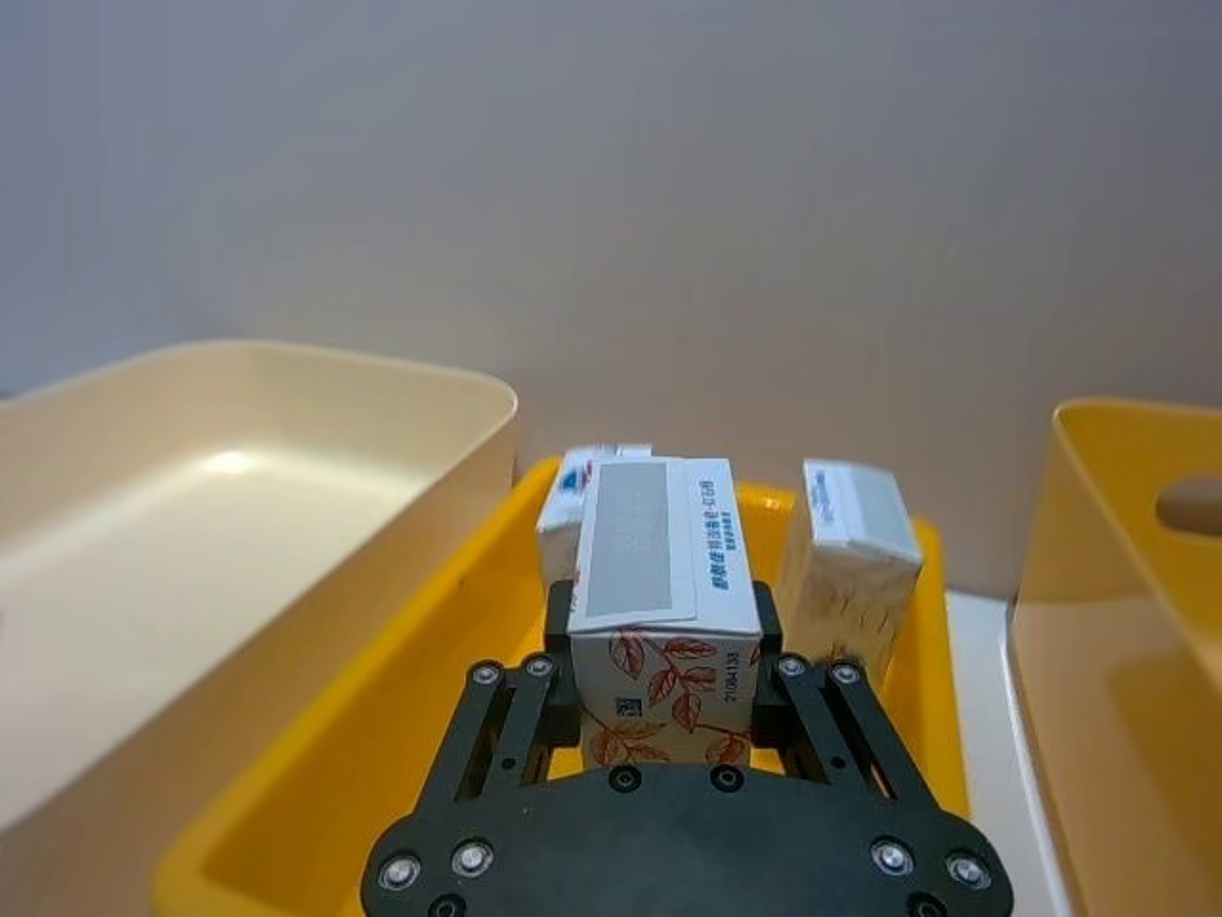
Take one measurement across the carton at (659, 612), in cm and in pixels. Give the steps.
True span ≈ 3.5 cm
Edge pixels: (571, 612), (757, 612)
Apparent span = 757 - 571 = 186 px
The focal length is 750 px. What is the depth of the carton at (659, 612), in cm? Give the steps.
Depth = focal length × true span / apparent span = 750 × 3.5 / 186 = 14.1 cm
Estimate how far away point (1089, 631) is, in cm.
25.8
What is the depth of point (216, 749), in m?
0.22
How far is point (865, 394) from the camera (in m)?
0.37
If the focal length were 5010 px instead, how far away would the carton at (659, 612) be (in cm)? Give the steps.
Depth = focal length × true span / apparent span = 5010 × 3.5 / 186 = 94.3 cm
